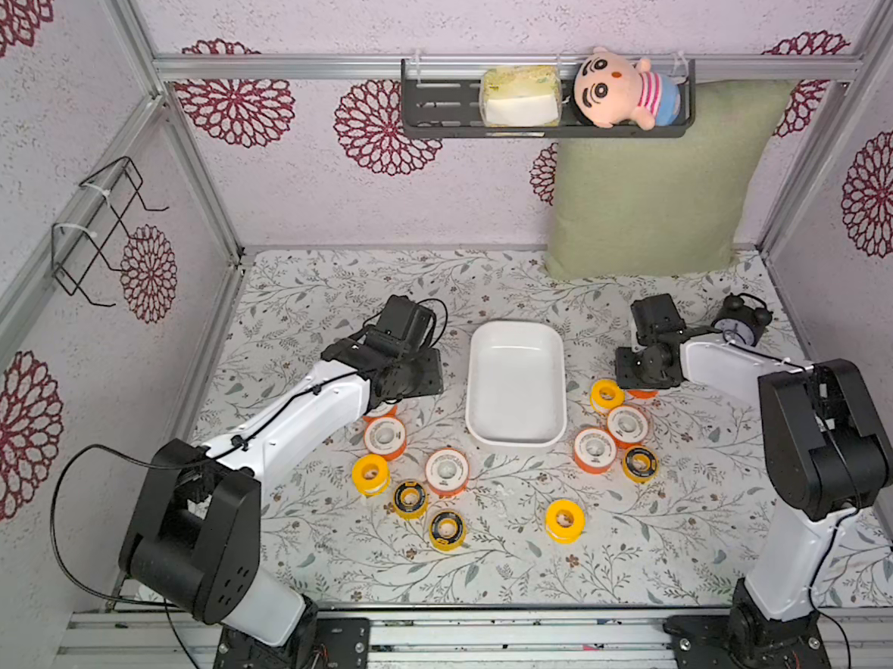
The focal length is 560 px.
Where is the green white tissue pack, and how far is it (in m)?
(512, 98), 0.922 m
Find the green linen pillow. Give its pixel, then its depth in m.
(621, 204), 1.032 m
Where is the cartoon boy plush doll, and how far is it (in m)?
(611, 91), 0.858 m
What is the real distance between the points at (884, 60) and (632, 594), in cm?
93.6
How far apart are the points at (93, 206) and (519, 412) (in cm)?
71.3
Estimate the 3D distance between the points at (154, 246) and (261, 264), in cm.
24.8
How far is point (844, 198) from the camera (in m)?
1.046
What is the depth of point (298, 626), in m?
0.651
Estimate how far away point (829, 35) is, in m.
0.953
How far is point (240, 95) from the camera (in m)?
1.006
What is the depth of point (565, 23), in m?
0.924
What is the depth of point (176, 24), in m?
0.908
